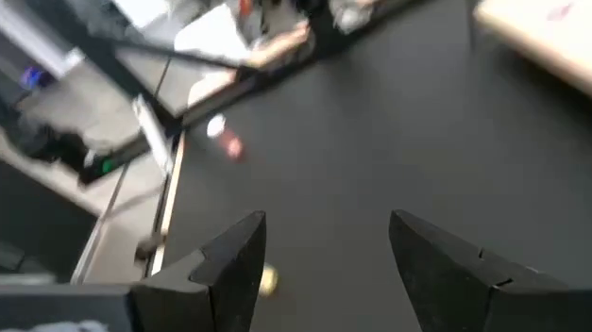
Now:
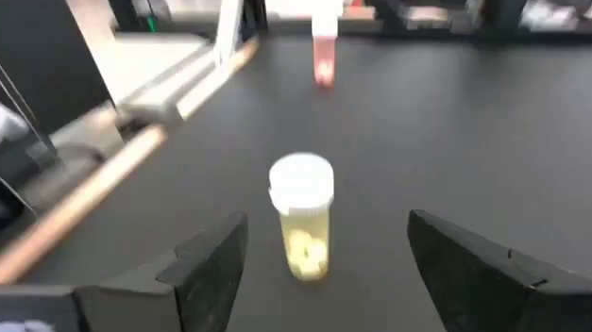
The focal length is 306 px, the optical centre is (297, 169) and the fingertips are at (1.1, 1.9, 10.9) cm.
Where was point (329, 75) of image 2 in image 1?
[238, 146]
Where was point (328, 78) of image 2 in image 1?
[237, 149]
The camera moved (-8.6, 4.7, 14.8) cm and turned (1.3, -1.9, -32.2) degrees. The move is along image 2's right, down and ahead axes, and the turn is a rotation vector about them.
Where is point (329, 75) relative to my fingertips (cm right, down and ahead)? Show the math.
Match in image 1: (238, 146)
Lens distortion: small
With the camera's turn undone = (238, 146) rotated by (-1.3, 1.9, 32.2) degrees = (267, 128)
Shift in x = 267 - 329 = -62 px
Pixels from centre = 267 - 297 = -30 px
Depth = (focal length * move right - pixels from centre * move ahead) / shift = (306 * (-8.6) - (-30) * 14.8) / (-62) = (-2631.6 - (-444)) / (-62) = -2187.6 / (-62) = 35.3 cm
Right of the camera = (x - centre x) * depth / focal length = (329 - 297) * 35.3 / 306 = 3.7 cm
Down from the camera = (y - centre y) * depth / focal length = (75 - 169) * 35.3 / 306 = -10.8 cm
Offset = (right, down, depth) - fingertips = (3.7, -10.8, 35.3) - (1.1, 1.9, 10.9) = (2.6, -12.7, 24.4) cm
Between the fingers? no
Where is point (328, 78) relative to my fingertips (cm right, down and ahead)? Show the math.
Match in image 1: (237, 149)
Lens distortion: small
With the camera's turn undone = (237, 149) rotated by (-1.3, 1.9, 32.2) degrees = (265, 130)
Shift in x = 265 - 328 = -63 px
Pixels from centre = 265 - 297 = -32 px
Depth = (focal length * move right - pixels from centre * move ahead) / shift = (306 * (-8.6) - (-32) * 14.8) / (-63) = (-2631.6 - (-473.6)) / (-63) = -2158 / (-63) = 34.3 cm
Right of the camera = (x - centre x) * depth / focal length = (328 - 297) * 34.3 / 306 = 3.5 cm
Down from the camera = (y - centre y) * depth / focal length = (78 - 169) * 34.3 / 306 = -10.2 cm
Offset = (right, down, depth) - fingertips = (3.5, -10.2, 34.3) - (1.1, 1.9, 10.9) = (2.4, -12.1, 23.4) cm
Between the fingers? no
